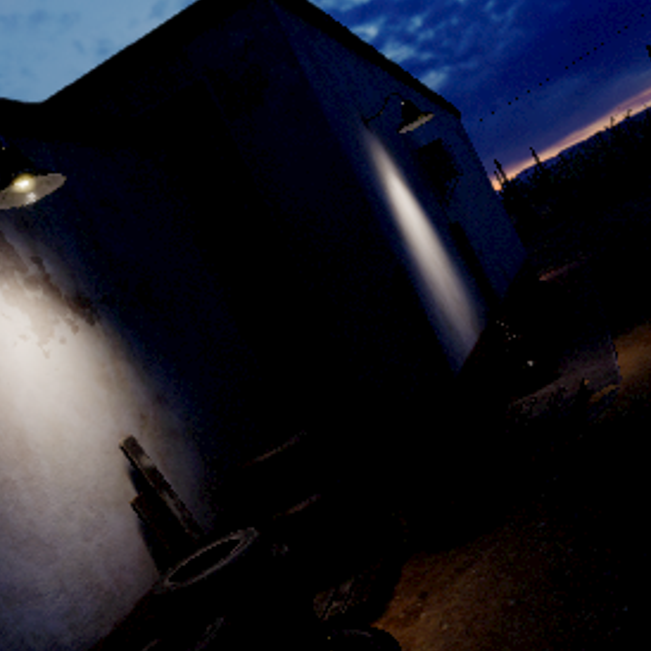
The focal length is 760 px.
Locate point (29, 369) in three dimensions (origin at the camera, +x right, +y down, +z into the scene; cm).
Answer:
(-177, 24, 473)

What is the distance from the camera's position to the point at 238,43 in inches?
280

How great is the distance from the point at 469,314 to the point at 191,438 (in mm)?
4238

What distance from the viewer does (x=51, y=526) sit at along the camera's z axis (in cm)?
440

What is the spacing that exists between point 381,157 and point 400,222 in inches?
39.1

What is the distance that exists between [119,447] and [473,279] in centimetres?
649

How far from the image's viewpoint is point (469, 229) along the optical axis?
12132mm

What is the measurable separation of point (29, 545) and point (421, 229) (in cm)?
569

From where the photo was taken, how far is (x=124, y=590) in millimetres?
4690

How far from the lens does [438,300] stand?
309 inches

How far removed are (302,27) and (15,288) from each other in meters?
4.43

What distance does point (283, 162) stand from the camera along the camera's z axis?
283 inches

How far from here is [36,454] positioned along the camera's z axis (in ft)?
14.8

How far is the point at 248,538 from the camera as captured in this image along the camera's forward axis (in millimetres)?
4325

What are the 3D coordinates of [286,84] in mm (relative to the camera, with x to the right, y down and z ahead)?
(-360, -2297, 7039)

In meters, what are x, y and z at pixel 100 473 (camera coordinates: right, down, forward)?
(-1.38, 0.90, 4.91)

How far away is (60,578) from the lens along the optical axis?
14.2 feet
